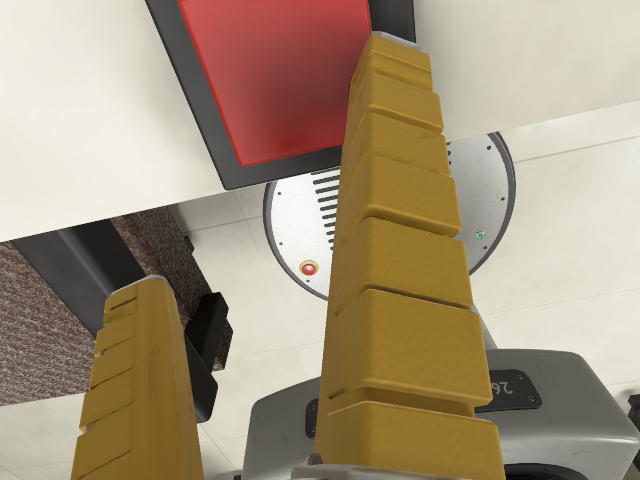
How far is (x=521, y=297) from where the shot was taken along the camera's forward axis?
1.289m

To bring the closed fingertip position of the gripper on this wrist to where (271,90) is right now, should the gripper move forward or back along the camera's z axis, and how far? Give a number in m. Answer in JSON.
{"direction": "back", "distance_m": 0.035}

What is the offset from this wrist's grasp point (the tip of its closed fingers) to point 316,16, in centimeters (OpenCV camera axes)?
(0.2, -6.6, -4.5)

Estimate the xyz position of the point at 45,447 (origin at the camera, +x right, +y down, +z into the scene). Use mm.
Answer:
(-1403, 1060, 1817)

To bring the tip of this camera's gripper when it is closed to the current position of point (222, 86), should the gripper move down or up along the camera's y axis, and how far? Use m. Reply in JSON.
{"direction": "up", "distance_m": 0.052}

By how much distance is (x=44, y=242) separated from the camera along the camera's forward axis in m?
0.307

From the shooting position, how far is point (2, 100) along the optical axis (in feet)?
0.516

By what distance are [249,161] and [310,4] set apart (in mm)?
49

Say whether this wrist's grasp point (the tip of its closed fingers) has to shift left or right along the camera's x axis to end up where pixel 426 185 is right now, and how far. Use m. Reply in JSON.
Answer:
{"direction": "right", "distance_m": 0.021}

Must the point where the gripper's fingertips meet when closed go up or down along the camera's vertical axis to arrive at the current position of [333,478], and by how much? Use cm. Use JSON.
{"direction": "down", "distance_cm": 1.9}

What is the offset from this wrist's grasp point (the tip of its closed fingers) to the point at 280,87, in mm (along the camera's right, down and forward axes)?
(-9, -51, -35)

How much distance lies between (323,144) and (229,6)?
0.149ft

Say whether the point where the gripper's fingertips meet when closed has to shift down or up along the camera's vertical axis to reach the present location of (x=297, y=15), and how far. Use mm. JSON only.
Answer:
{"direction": "up", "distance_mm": 67}

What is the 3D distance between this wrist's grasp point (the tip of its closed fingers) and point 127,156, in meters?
0.106

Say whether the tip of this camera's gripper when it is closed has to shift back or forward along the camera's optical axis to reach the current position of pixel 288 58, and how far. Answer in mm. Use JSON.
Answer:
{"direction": "back", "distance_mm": 39}

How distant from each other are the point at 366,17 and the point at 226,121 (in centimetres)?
5.0

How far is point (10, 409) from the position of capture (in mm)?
1623

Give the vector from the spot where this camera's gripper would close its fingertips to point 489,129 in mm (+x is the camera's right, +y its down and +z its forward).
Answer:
(84, -58, 28)

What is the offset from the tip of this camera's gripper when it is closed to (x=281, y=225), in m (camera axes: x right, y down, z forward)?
(-0.084, -0.039, 0.668)

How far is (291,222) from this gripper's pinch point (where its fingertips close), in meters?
0.668
